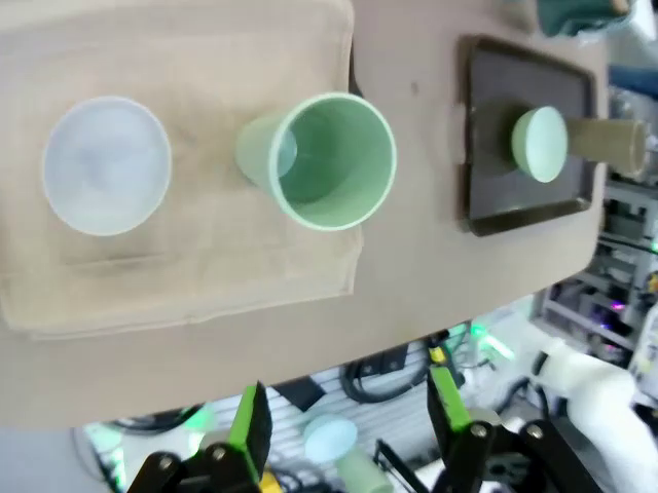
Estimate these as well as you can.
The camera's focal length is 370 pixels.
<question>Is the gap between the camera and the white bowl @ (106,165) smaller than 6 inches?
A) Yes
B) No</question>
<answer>B</answer>
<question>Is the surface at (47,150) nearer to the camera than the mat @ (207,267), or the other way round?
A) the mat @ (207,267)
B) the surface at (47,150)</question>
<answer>B</answer>
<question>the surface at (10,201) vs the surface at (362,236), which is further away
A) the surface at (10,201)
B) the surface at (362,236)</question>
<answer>B</answer>
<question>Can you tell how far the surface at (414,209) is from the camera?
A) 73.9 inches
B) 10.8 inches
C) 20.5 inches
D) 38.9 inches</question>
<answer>C</answer>
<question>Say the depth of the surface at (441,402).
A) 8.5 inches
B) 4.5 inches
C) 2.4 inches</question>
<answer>B</answer>
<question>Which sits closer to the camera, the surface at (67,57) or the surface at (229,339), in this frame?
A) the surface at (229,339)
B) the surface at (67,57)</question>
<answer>B</answer>
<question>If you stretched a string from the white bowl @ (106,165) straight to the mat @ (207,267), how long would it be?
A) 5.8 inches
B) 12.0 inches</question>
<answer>A</answer>
